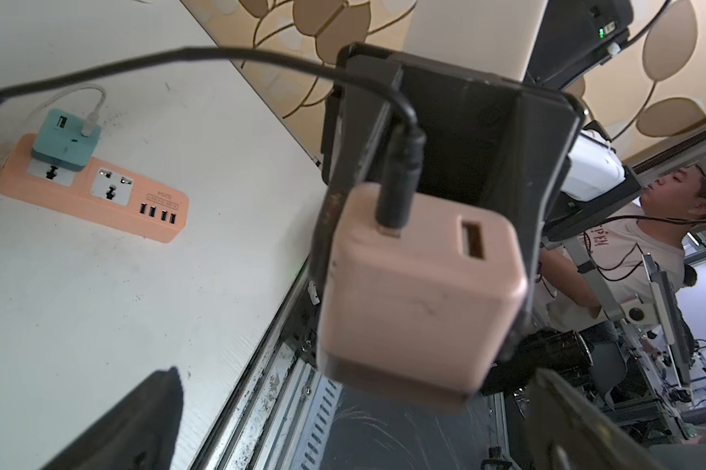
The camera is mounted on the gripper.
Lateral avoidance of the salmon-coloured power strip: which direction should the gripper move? right
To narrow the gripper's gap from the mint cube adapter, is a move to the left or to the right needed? left
